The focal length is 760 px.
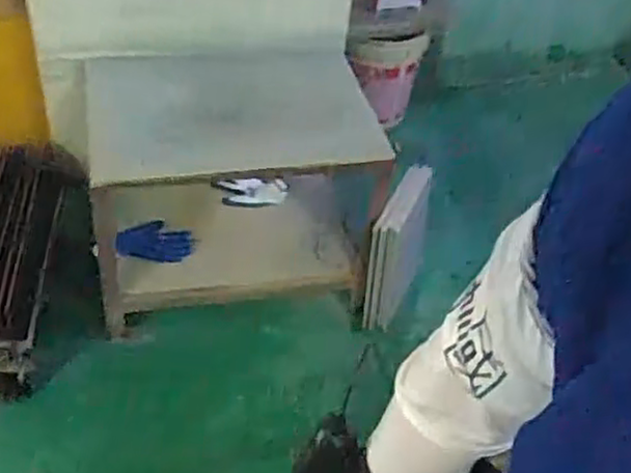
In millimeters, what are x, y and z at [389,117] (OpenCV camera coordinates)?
(212, -339, 2174)

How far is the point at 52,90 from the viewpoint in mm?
1787

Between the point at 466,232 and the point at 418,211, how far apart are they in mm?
157

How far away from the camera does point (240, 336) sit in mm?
1828

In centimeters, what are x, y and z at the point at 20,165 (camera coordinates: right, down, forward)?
(-65.3, -15.7, 166.4)

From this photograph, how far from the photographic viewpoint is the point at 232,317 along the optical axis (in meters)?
1.814

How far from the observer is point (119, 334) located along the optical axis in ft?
5.885

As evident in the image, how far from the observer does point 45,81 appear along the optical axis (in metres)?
1.783

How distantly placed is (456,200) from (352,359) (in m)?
0.465

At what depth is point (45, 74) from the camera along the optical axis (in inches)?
69.85

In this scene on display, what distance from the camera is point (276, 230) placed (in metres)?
1.839

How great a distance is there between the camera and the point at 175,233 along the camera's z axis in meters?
1.797

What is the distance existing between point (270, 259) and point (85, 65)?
62.5 cm

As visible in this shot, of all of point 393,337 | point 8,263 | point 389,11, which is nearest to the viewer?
point 8,263

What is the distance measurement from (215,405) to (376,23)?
1143mm

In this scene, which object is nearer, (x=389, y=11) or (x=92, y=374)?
(x=92, y=374)

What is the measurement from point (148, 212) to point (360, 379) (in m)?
0.649

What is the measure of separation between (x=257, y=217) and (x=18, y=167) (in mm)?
559

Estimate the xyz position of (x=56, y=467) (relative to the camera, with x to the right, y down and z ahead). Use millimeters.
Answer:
(-592, 528, 1722)

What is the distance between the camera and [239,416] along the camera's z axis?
183.5 cm

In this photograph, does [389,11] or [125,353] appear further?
[389,11]

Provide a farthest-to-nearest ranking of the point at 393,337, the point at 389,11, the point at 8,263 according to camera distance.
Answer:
the point at 389,11 > the point at 393,337 > the point at 8,263

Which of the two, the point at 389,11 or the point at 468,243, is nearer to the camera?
the point at 468,243
